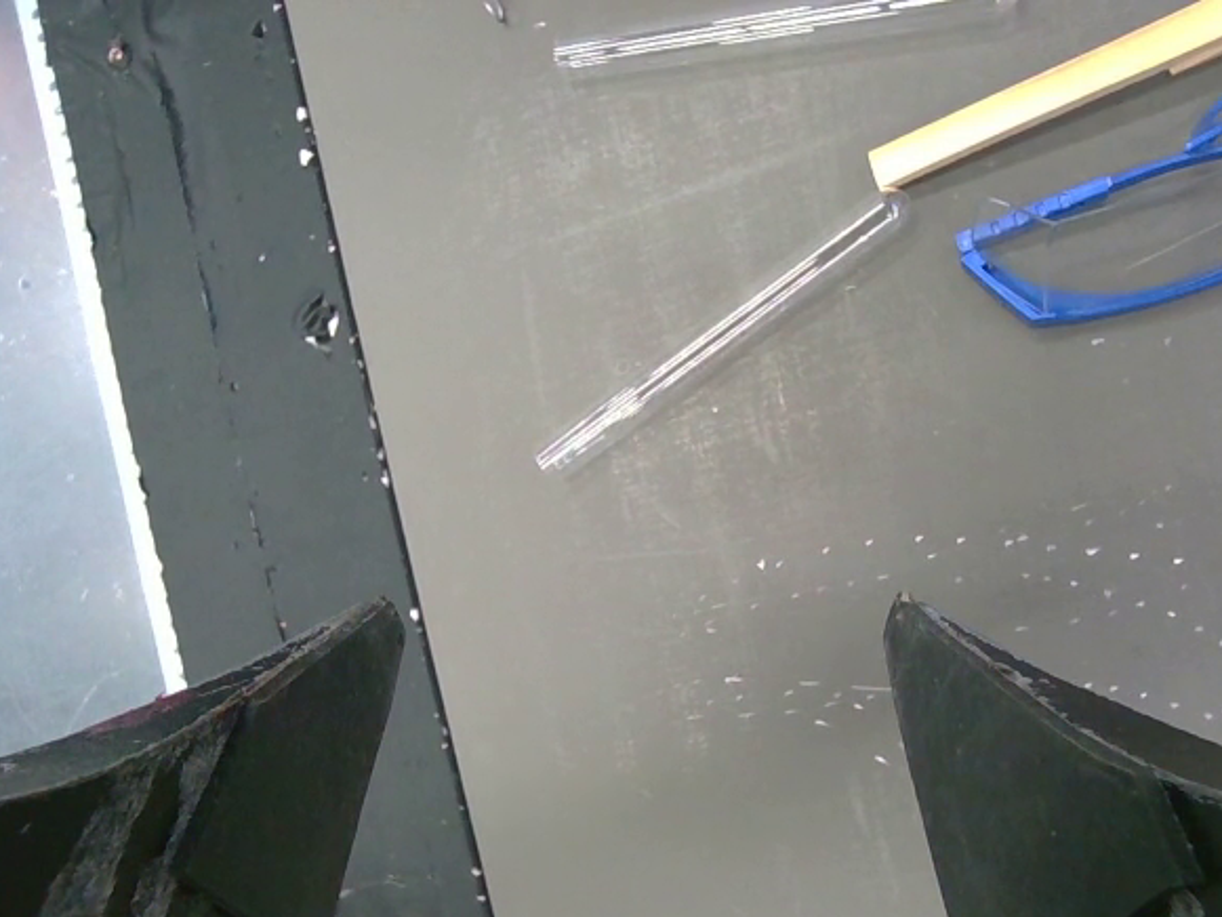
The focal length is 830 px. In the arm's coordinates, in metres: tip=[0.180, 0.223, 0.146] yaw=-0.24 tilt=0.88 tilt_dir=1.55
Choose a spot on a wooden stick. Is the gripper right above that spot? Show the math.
Wooden stick: pixel (979, 127)
Where the gripper would land: (751, 564)
Error right in the image ≈ 0.071 m
Error up in the image ≈ 0.135 m
Image right, in the arm's axes = (cos(yaw), sin(yaw)) = (cos(-0.24), sin(-0.24)) = (0.971, -0.238)
Image up, in the arm's axes = (-sin(yaw), cos(yaw)) = (0.238, 0.971)
Move = error right · image right + error up · image up = 0.071 · (0.971, -0.238) + 0.135 · (0.238, 0.971) = (0.101, 0.114) m
New position = tip + move = (0.180, 0.223) + (0.101, 0.114) = (0.281, 0.337) m
Distance to move = √(0.101² + 0.114²) = 0.152 m
Lined up (within 0.02 m)? 0.152 ≥ 0.02, so no
